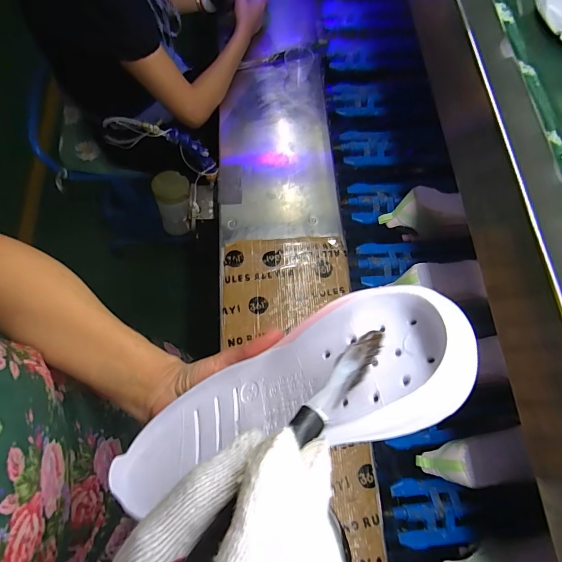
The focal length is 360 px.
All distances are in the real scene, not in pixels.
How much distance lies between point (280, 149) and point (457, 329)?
644 mm

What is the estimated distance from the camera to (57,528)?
0.237 metres

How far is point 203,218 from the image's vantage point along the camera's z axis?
0.763 m

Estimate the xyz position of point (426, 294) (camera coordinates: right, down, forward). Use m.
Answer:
(0.078, 0.007, 0.194)

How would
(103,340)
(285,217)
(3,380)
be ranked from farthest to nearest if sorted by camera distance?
(285,217) > (103,340) > (3,380)

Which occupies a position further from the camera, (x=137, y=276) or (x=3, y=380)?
(x=137, y=276)

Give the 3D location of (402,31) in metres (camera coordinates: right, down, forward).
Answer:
(0.280, -0.574, 0.840)

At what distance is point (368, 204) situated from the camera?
0.743 meters

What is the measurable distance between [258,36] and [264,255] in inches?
20.30

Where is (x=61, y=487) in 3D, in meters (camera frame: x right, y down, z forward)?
(-0.148, 0.138, 0.245)

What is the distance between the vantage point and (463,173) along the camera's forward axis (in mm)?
837

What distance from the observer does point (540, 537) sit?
0.515 m

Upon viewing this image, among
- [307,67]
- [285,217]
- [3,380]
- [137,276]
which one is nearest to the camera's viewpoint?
[3,380]

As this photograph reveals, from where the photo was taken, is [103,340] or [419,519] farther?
[419,519]

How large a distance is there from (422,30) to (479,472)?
2.794ft

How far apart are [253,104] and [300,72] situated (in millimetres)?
123

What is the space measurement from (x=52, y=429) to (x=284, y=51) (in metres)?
0.810

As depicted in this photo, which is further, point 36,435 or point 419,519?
point 419,519

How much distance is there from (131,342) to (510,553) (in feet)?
1.894

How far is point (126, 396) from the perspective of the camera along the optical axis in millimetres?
296

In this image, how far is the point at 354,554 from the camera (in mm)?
517

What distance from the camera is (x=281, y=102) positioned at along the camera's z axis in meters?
0.770

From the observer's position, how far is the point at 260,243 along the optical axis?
2.217ft
